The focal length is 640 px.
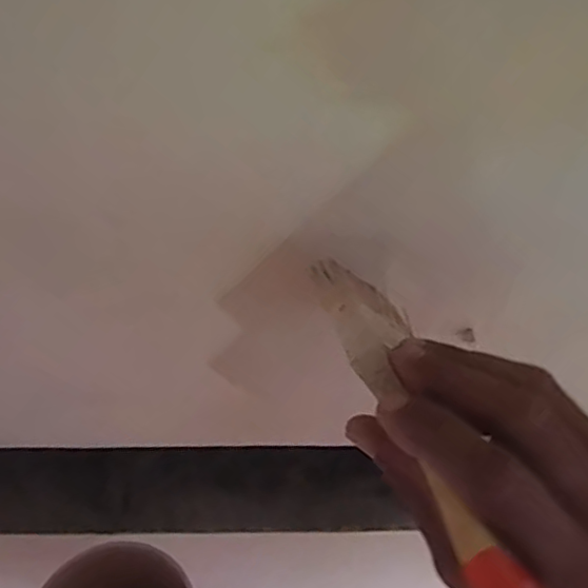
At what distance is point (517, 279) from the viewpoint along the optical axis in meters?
0.35

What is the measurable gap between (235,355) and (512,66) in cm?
21.4

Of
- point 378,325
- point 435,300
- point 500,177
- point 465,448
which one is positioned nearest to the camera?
point 465,448

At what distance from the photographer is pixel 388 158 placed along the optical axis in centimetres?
30.5

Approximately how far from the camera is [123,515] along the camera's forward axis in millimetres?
517

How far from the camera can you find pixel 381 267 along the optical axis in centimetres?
33.8

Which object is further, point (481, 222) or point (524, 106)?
point (481, 222)

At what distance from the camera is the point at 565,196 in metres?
0.33

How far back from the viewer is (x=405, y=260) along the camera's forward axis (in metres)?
0.34

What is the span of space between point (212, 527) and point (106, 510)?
8.9 centimetres

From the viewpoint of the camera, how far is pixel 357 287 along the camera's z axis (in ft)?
1.00

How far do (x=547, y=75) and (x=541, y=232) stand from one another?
8.4cm

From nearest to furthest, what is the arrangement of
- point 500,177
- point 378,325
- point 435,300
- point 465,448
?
1. point 465,448
2. point 378,325
3. point 500,177
4. point 435,300

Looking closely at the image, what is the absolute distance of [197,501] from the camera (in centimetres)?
54.5

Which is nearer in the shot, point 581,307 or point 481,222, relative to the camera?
point 481,222

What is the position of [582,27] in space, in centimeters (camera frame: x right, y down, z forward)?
(11.9, -11.0, 27.5)

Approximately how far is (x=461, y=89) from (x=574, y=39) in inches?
1.91

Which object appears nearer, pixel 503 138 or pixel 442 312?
pixel 503 138

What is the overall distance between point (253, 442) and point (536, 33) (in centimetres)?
29.8

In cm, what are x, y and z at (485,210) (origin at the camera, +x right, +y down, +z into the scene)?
(9.5, -4.1, 32.5)

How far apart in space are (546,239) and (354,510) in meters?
0.29

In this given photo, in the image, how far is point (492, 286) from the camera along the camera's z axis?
1.169ft

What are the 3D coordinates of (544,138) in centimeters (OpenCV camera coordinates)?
(11.6, -7.2, 30.6)
